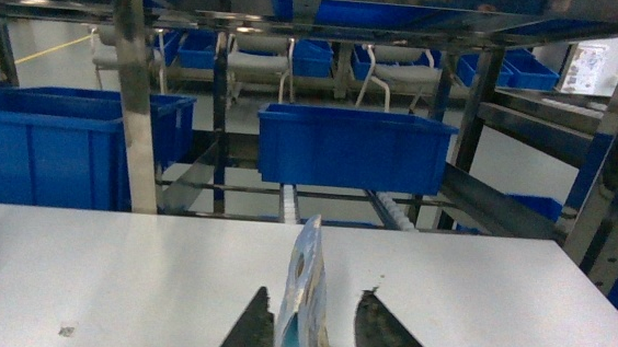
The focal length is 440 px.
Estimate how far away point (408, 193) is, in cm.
113.6
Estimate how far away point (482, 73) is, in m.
1.184
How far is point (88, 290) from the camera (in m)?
0.508
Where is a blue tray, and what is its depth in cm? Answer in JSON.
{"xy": [312, 146], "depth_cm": 104.6}
